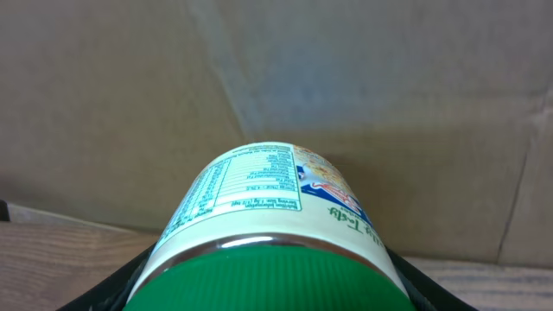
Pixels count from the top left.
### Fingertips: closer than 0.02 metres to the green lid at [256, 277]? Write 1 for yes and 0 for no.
0

